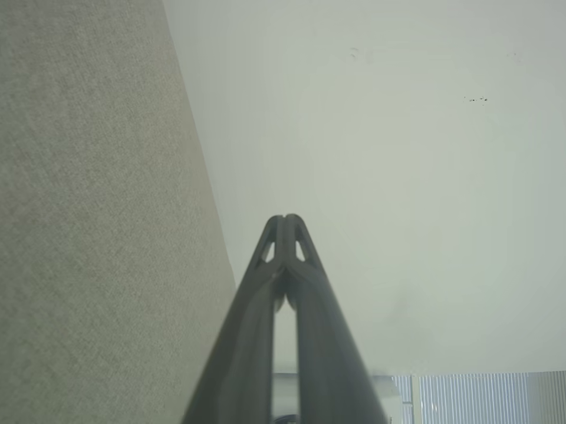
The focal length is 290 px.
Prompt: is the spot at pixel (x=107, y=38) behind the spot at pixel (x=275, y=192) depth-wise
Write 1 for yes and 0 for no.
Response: 0

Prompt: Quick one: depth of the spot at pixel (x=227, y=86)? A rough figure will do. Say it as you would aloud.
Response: fifty-seven centimetres

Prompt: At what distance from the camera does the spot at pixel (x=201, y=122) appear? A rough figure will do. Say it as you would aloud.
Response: sixty-one centimetres

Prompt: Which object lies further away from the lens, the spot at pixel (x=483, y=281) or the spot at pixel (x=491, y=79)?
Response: the spot at pixel (x=483, y=281)

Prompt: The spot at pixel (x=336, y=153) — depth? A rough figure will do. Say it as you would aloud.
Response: sixty-four centimetres

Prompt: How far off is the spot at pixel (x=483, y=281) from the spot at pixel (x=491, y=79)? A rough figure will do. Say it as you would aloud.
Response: fifty-three centimetres

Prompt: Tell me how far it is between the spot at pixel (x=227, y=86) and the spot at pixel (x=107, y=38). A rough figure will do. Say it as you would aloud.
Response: thirty-nine centimetres

